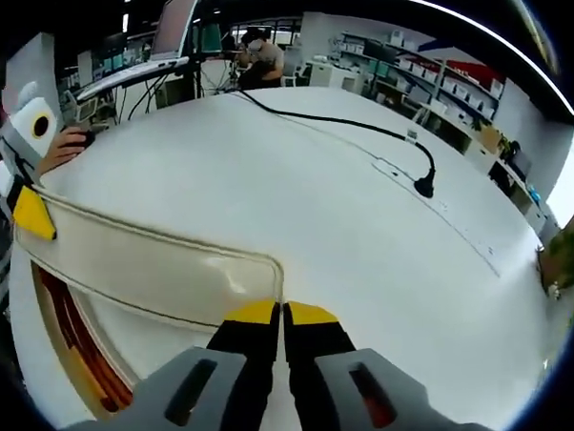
Comparing pixel (147, 169) and pixel (349, 144), the more distant object is pixel (349, 144).
The distance between the camera and pixel (186, 283) comes out to 0.118 meters.
In camera coordinates, pixel (218, 174) has a depth of 0.218 meters.
The depth of pixel (135, 272) is 0.113 meters.
Pixel (447, 191) lies at roughly 0.290 meters from the camera.
The estimated depth of pixel (273, 184) from the camera is 0.218 meters.
